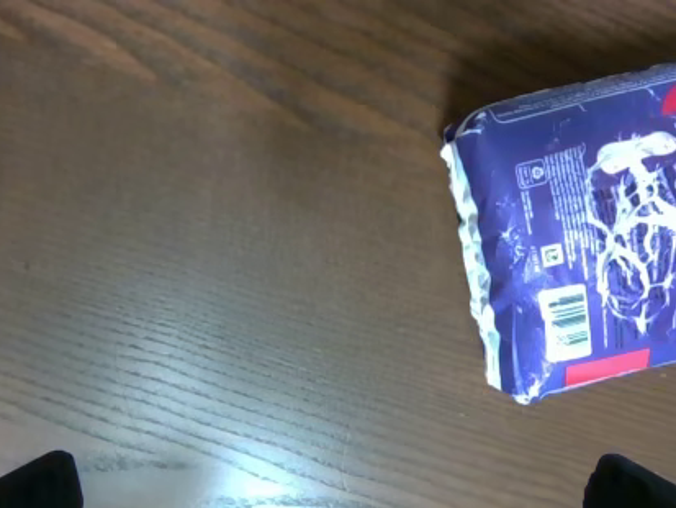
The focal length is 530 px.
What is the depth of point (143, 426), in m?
0.275
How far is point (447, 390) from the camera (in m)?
0.284
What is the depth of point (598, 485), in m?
0.092
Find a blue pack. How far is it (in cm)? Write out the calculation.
Position in the image: (611, 166)
Edge pixels: (595, 83), (655, 365)
Span in the image = √((655 - 595)² + (365 - 83)²) = 288 px
True span ≈ 12.0 cm
Distance from the camera = focal length · true span / span in the image = 530 · 12.0 / 288 = 22.1 cm
